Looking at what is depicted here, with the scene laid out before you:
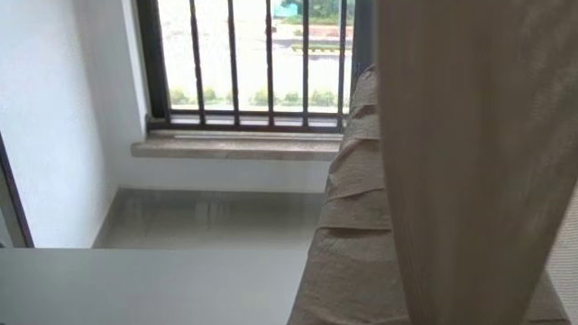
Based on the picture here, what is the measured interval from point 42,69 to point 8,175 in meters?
0.28

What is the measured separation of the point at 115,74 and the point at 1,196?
52.3cm

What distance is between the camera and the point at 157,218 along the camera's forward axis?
76.89 inches

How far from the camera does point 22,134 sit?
1411 millimetres

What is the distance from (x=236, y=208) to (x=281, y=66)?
494 mm

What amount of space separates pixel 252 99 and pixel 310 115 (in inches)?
7.57

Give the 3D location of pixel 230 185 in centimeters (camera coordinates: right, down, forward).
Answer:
(-18.0, 7.3, 194.1)

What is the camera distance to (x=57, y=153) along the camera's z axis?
1.57 metres

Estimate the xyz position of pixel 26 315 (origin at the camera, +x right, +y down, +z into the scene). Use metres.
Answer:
(-0.131, 0.076, 0.322)

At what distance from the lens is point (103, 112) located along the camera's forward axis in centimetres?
178.2

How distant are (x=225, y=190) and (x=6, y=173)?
728mm

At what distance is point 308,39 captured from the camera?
1766mm

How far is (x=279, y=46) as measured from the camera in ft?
5.87

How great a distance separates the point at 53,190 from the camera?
1568 millimetres

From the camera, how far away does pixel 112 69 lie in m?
1.72

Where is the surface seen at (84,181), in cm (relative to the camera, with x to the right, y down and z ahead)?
(-56.8, 5.1, 174.0)

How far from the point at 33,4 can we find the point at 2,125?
30.2cm

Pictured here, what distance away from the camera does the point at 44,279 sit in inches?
12.67
